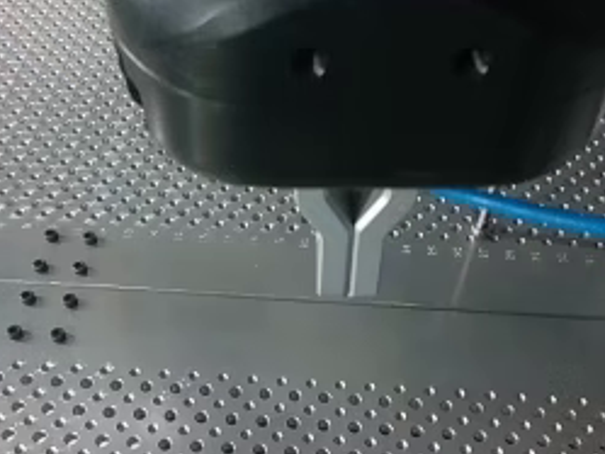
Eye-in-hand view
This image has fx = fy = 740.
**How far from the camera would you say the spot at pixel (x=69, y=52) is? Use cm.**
It's roughly 73.4 centimeters from the lens.

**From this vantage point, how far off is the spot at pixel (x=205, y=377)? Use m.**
0.496 meters from the camera.

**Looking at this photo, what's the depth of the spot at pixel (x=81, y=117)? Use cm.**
Around 67.1 centimeters.

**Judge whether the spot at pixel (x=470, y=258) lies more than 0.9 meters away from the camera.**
no

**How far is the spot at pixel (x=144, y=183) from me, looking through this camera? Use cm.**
About 61.7 centimeters.

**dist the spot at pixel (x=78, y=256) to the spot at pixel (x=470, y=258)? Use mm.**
My estimate is 301 millimeters.

